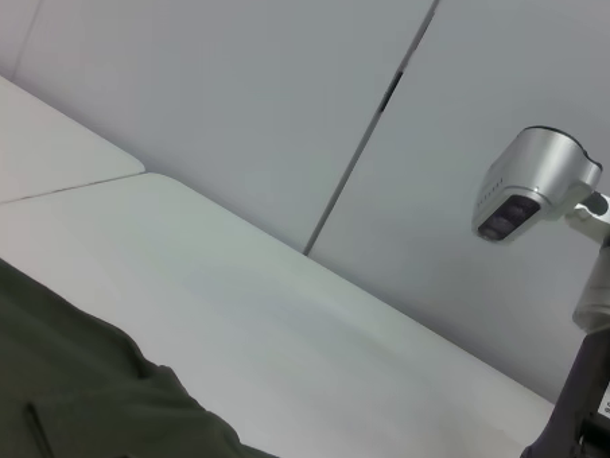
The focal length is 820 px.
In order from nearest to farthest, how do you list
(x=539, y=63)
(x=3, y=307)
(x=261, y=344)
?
1. (x=3, y=307)
2. (x=261, y=344)
3. (x=539, y=63)

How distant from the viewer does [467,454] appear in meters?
0.599

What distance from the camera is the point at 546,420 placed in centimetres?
72.5

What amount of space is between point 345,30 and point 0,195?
348 mm

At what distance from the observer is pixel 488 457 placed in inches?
23.96

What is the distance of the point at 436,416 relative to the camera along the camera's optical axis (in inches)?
24.81

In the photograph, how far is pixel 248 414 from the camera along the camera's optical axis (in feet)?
1.666

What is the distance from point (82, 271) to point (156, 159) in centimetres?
29.6

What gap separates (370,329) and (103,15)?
16.59 inches

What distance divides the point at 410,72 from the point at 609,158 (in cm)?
18.8

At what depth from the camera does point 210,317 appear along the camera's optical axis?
60.1 cm

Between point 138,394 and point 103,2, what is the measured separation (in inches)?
20.35

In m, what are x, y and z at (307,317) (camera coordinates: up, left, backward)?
(-0.073, -0.002, -0.682)

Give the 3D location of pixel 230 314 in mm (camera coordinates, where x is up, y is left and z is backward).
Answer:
(-65, 56, -621)

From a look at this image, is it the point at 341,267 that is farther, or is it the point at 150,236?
the point at 341,267

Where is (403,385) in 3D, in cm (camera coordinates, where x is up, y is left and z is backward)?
(-12.2, -7.6, -65.3)

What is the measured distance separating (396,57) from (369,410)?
337mm

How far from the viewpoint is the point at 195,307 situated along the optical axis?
60.5cm

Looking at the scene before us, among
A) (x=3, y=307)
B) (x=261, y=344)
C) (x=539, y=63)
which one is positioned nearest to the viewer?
(x=3, y=307)

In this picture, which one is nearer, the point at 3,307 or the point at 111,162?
the point at 3,307

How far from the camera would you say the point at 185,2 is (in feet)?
2.639

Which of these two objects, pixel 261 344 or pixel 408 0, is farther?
pixel 408 0

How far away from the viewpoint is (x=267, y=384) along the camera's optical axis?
0.551m
